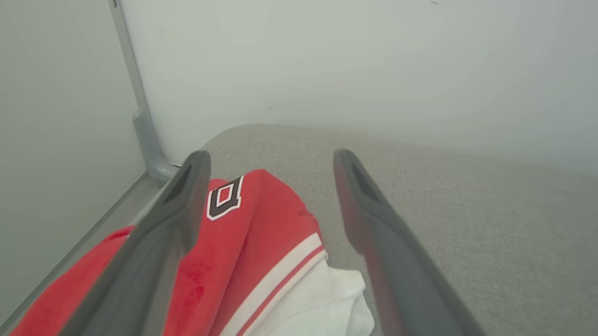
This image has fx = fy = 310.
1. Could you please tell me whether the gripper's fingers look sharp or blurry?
The gripper's fingers look blurry.
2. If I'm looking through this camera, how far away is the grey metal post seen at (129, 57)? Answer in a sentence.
Looking through the camera, the grey metal post seen at (129, 57) is about 681 mm away.
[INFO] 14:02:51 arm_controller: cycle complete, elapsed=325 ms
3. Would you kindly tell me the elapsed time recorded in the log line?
The recorded elapsed time is 325 ms.
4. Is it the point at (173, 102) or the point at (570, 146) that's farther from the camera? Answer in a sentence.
For the point at (173, 102) versus the point at (570, 146), the deeper object is the point at (173, 102).
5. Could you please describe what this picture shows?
A gripper's two dark fingers reach over a crumpled red and white garment on a grey surface, with pale walls behind.
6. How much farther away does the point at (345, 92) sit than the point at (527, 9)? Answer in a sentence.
From the viewpoint, the point at (345, 92) is farther than the point at (527, 9) by approximately 162 mm.
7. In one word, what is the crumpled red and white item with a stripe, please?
Garment
